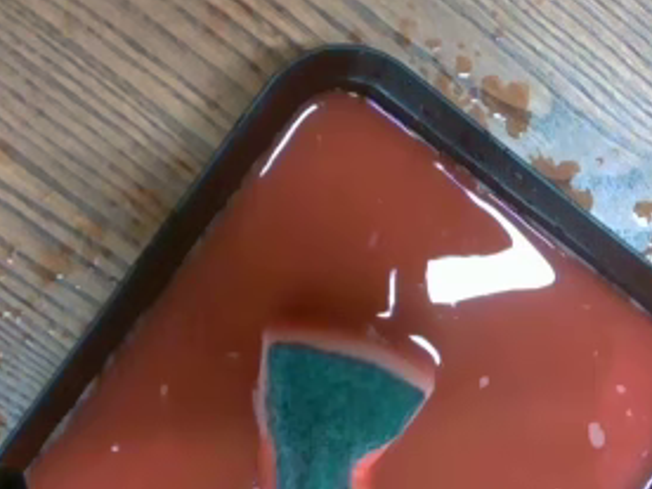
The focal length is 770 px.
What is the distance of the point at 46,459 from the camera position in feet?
0.82

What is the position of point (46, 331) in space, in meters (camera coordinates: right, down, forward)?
(-0.086, 0.027, 0.249)

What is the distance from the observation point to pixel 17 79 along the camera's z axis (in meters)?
0.24

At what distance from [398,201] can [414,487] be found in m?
0.10

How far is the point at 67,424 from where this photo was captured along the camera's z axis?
0.25 meters

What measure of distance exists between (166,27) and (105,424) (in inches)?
4.94

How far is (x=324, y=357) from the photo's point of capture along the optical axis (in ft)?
0.73

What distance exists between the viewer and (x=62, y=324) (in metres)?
0.25

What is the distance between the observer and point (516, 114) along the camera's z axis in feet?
0.81

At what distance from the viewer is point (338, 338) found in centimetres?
24.9

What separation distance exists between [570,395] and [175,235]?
13.9cm

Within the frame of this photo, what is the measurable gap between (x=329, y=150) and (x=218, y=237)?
0.145 feet

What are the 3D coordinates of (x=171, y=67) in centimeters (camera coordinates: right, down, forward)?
(-4.7, -5.5, 24.4)

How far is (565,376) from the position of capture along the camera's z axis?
25.0 centimetres

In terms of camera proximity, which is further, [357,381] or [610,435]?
[610,435]

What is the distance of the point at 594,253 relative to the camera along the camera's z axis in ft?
0.81

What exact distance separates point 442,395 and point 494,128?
89mm

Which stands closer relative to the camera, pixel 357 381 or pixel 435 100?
pixel 357 381

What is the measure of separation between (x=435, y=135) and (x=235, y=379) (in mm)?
101

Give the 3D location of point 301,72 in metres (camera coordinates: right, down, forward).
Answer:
(-0.007, -0.054, 0.242)
